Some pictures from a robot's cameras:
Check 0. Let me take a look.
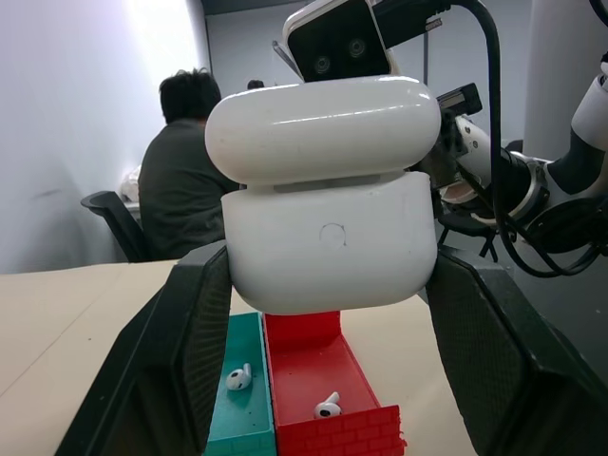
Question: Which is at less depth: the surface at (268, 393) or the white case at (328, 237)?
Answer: the white case at (328, 237)

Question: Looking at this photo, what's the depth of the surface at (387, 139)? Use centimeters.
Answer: 7.9 centimetres

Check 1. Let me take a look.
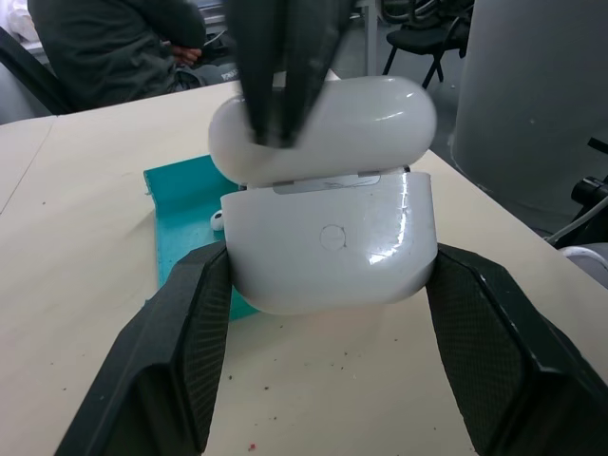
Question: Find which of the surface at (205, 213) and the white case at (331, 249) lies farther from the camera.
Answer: the surface at (205, 213)

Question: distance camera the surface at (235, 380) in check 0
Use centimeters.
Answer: 32.7 centimetres

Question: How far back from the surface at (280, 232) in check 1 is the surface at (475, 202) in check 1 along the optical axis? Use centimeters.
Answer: 23.8 centimetres

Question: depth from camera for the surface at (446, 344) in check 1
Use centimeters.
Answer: 8.5 centimetres

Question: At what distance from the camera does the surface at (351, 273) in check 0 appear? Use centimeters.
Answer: 8.5 centimetres

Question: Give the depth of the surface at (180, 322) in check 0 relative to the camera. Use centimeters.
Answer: 6.4 centimetres

